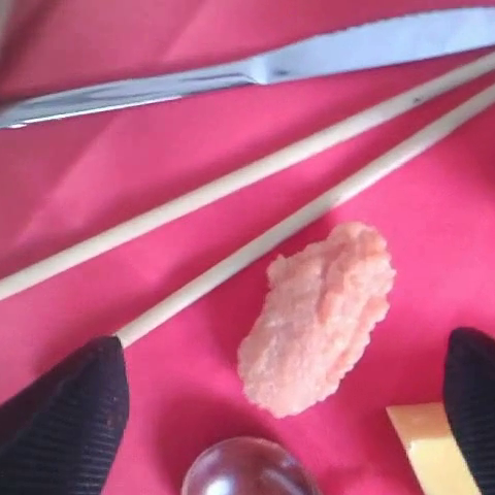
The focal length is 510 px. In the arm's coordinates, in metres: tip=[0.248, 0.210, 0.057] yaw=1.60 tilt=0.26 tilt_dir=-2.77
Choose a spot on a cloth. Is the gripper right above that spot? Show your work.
Cloth: pixel (36, 188)
Spot straight below the gripper: (293, 312)
Error right in the image ~ -0.099 m
Error up in the image ~ 0.037 m
Image right, in the arm's axes = (cos(yaw), sin(yaw)) = (cos(1.60), sin(1.60)) = (-0.029, 1.000)
Image up, in the arm's axes = (-sin(yaw), cos(yaw)) = (-1.000, -0.029)
Move = error right * image right + error up * image up = -0.099 * (-0.029, 1.000) + 0.037 * (-1.000, -0.029) = (-0.034, -0.100) m
Goal = tip + move = (0.248, 0.210) + (-0.034, -0.100) = (0.214, 0.110) m
Length of the move = sqrt((-0.034)**2 + (-0.100)**2) = 0.106 m
Lined up (within 0.02 m)? 0.106 >= 0.02, so no
